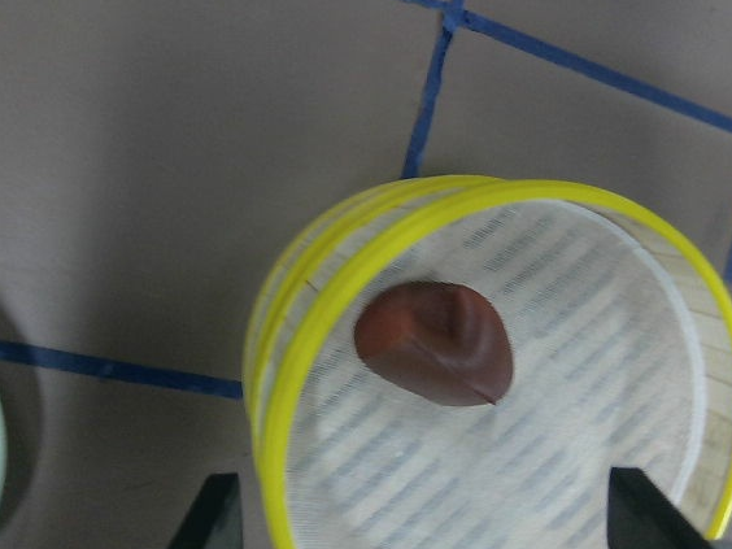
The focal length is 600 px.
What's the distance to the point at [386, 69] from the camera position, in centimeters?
34.1 cm
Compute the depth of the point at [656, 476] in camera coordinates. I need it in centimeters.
30.2 cm
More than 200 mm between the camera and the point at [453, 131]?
yes
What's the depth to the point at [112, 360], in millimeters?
319 mm
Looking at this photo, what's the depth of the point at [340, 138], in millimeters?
338 mm
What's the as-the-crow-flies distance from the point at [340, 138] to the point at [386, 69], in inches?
1.9 in
